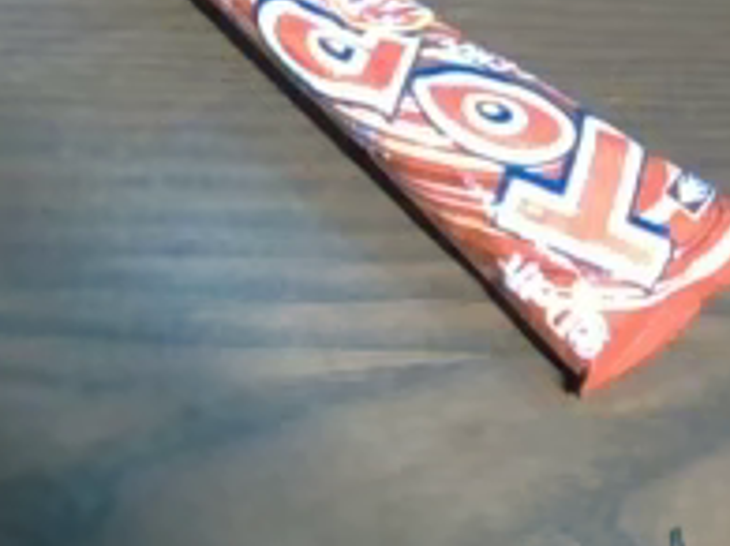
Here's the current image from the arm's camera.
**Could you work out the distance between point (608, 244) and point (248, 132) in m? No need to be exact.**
0.07 metres

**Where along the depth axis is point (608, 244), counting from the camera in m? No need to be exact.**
0.24 metres

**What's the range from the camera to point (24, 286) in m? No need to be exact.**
0.21 metres

